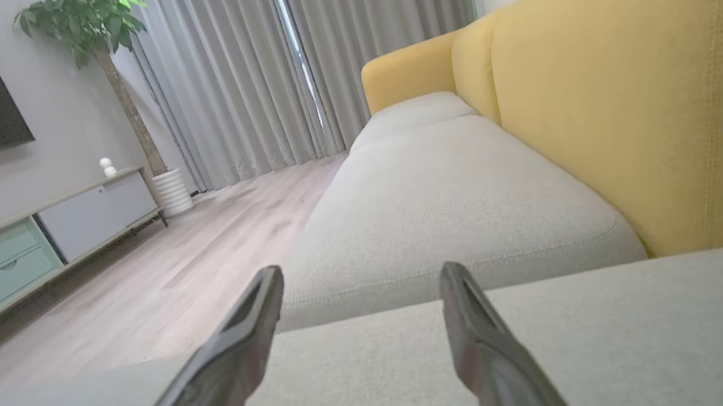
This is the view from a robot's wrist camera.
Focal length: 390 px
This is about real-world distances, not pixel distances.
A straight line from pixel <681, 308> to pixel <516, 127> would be 3 feet long.
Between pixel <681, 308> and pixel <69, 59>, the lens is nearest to pixel <681, 308>.
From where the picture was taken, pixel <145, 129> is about 10 feet away.
